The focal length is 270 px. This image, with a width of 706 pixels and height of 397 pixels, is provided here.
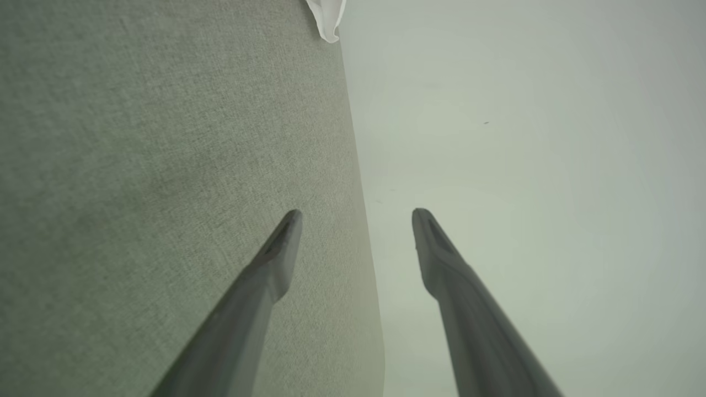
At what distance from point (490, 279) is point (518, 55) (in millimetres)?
576

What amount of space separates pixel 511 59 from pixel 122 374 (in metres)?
0.697

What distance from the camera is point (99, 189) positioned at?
9.7 cm

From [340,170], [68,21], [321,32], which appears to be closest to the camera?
[68,21]

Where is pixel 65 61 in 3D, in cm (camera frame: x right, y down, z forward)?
(-9.9, -5.1, 8.4)

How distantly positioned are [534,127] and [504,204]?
0.191 m

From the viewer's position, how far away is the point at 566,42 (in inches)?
19.47

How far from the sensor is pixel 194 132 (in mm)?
133

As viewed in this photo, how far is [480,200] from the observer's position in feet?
2.208

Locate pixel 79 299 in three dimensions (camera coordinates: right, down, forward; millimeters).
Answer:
(-102, 32, 93)

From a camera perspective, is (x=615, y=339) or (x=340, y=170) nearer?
(x=340, y=170)

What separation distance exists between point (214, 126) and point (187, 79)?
0.082ft

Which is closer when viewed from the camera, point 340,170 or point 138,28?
point 138,28

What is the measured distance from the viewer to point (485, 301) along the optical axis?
6.8 cm

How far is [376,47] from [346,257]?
0.454m

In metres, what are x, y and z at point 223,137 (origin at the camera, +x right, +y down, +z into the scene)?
(-0.074, -0.042, 0.150)

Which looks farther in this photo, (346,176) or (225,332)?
(346,176)

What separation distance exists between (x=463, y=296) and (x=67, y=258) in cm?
13.3

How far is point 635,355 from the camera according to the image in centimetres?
65.6

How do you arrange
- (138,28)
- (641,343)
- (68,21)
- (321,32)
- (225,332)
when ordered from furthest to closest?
(641,343), (321,32), (138,28), (68,21), (225,332)

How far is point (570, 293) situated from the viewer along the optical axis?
0.722m

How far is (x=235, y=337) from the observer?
0.060 m

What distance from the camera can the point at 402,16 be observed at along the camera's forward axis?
51.8cm
